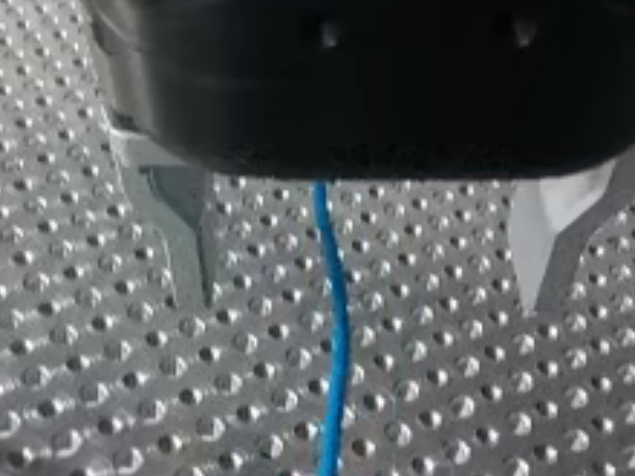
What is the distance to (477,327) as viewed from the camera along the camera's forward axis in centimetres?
34.8

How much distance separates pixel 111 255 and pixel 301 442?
11.0 centimetres

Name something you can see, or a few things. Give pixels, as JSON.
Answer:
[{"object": "blue cable", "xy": [342, 344]}]

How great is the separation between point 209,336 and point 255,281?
35mm

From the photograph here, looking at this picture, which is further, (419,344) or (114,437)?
(419,344)

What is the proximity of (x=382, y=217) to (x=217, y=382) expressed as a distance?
4.74 inches

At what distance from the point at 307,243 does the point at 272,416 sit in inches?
3.63

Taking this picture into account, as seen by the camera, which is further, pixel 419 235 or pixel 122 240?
pixel 419 235

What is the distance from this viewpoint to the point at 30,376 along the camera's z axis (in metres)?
0.29

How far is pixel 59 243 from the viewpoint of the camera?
0.34 metres

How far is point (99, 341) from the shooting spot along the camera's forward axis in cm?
30.7

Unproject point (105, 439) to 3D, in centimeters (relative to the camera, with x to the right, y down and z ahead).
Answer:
(-6.7, 6.4, 27.7)

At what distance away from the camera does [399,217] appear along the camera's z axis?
15.35 inches

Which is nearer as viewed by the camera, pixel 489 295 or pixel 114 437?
pixel 114 437

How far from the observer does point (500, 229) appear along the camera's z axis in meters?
0.40

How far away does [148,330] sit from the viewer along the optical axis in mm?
314

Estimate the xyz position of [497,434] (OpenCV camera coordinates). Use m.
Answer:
(0.062, 0.068, 0.307)

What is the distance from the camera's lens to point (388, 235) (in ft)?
1.25
